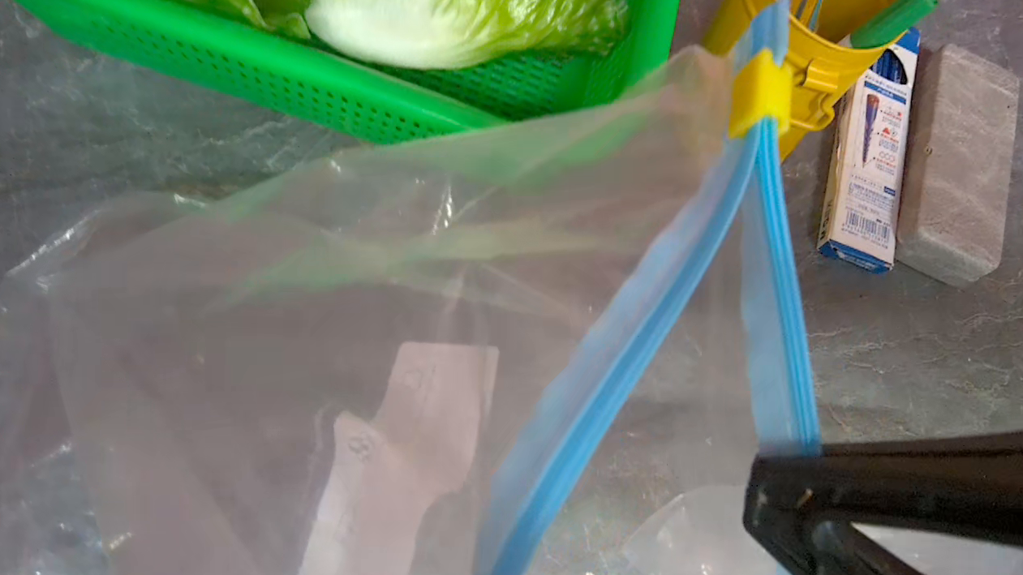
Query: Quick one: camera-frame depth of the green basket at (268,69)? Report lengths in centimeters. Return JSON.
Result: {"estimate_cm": 23.0}
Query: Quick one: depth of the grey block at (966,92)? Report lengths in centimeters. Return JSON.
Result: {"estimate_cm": 39.1}
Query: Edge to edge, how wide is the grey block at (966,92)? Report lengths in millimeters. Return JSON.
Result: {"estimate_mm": 76}
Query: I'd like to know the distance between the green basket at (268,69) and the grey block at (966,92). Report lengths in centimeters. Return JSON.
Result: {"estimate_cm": 44.8}
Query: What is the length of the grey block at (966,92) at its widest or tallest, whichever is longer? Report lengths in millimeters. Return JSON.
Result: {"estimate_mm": 165}
